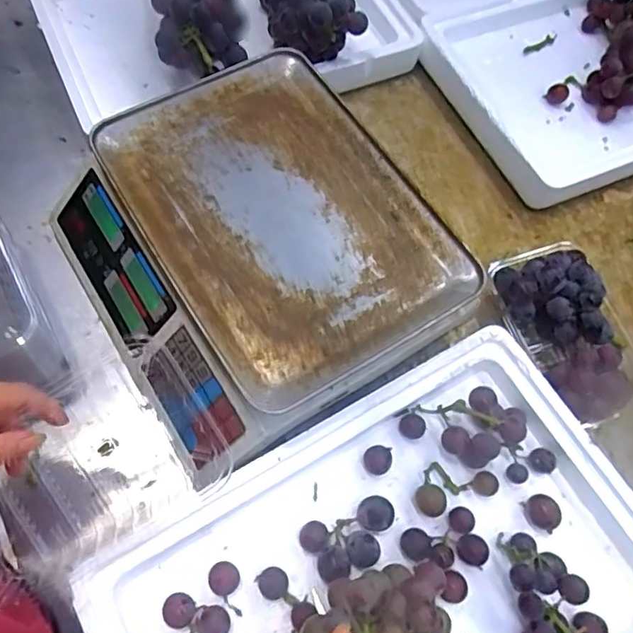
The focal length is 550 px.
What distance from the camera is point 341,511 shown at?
504mm

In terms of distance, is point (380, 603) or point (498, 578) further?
point (498, 578)

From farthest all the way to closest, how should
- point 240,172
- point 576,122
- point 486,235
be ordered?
1. point 576,122
2. point 486,235
3. point 240,172

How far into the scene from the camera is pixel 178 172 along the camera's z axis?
1.705ft

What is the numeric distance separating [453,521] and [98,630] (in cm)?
30.4

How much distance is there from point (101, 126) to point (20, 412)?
0.30m

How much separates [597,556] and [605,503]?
4.7 cm

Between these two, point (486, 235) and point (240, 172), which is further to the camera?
point (486, 235)

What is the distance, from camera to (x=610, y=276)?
66.9 cm

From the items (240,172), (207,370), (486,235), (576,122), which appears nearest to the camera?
(207,370)

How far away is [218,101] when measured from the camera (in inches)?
21.88

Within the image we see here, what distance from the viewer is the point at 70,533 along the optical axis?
470mm

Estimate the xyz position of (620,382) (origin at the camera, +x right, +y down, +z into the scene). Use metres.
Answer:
(0.283, 0.061, 0.548)

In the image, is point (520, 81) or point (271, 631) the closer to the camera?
point (271, 631)

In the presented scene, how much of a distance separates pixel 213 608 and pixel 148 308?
26.1 cm

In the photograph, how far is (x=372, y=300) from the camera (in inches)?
19.14

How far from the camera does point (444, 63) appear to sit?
721 mm

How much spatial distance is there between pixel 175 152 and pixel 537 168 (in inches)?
16.20

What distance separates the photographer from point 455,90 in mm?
727

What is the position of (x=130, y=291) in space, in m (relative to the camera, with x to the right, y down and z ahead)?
(-0.180, -0.025, 0.521)

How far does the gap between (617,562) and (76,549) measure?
47.7 cm

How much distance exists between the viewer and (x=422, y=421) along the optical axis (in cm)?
53.2

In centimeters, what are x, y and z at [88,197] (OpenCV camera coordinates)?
(-23.2, -12.0, 54.1)
